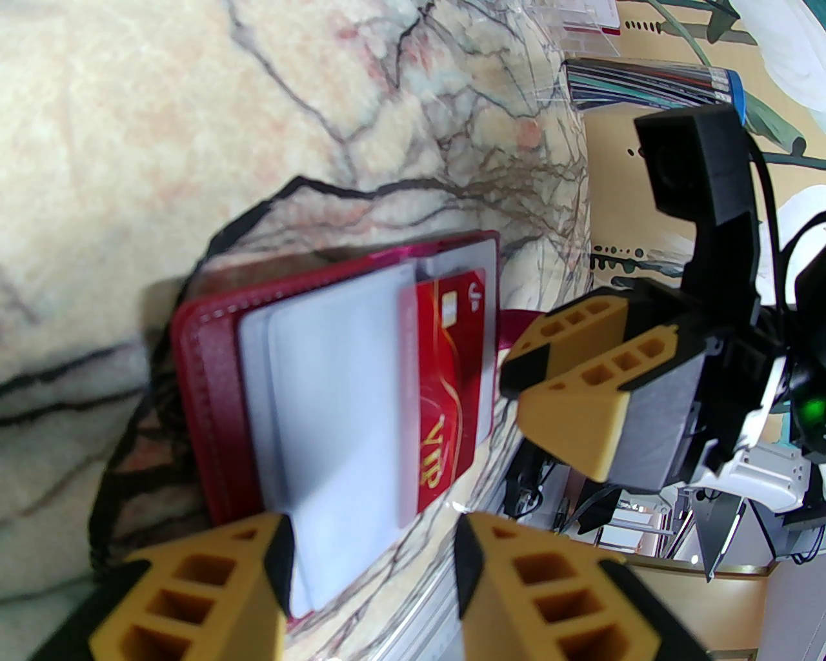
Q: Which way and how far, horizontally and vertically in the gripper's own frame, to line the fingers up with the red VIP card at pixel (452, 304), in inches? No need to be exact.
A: Right 1 inch; up 1 inch.
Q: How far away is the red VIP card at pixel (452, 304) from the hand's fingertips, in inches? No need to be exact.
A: Roughly 3 inches.
